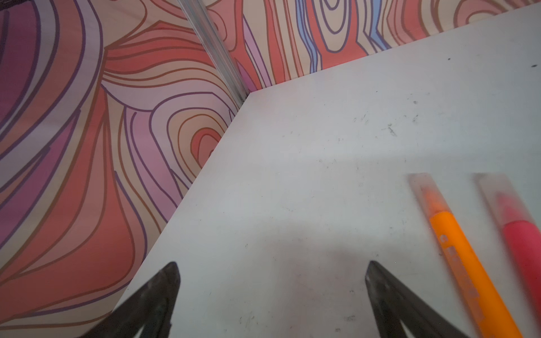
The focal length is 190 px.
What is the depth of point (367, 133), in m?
0.236
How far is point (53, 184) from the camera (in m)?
0.240
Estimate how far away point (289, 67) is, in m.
0.458
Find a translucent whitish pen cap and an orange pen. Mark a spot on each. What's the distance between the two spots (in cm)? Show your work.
Translucent whitish pen cap: pixel (425, 189), depth ~ 15.5 cm
Orange pen: pixel (493, 318), depth ~ 10.0 cm
Gap in the image plane ~ 5.9 cm
Depth gap = 15.5 - 10.0 = 5.5 cm
Total distance = sqrt(gap in the image plane**2 + depth gap**2) = sqrt(5.9**2 + 5.5**2) = 8.1 cm
